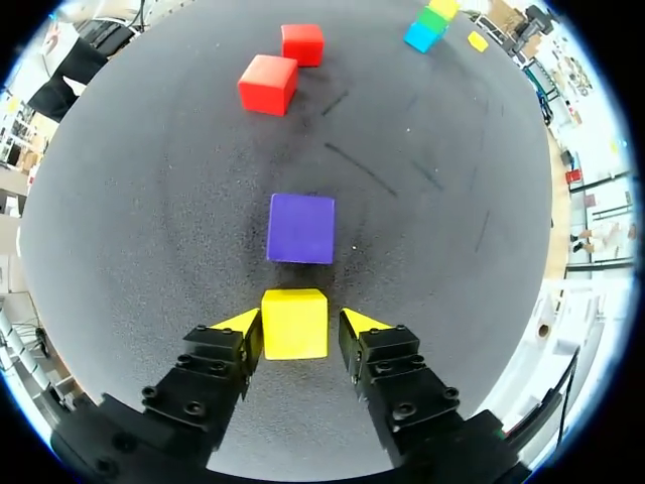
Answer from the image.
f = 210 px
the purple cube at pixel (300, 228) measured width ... 2.9 centimeters
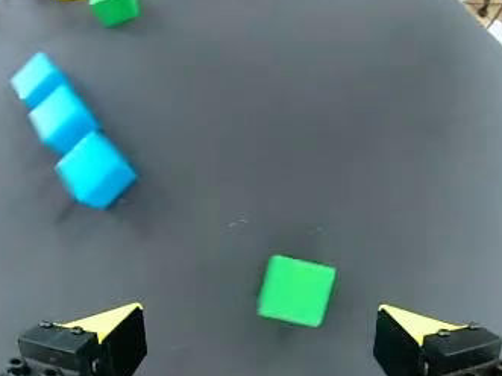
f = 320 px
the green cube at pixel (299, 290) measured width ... 3.4 centimeters
